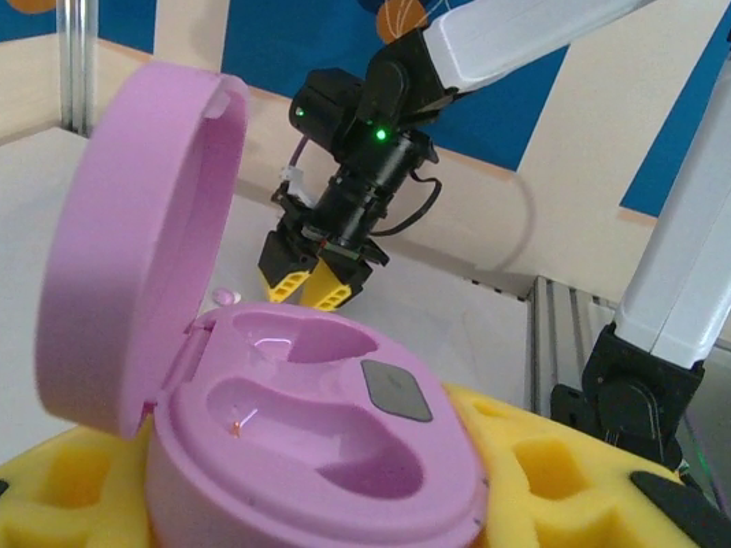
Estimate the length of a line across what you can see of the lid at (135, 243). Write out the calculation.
Physical span ≈ 4.1 cm
Endpoints: (83, 424), (187, 69)
Span in the image = √((187 - 83)² + (424 - 69)²) = 370 px
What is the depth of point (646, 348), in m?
0.352
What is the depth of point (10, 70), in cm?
72.8
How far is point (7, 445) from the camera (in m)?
0.363
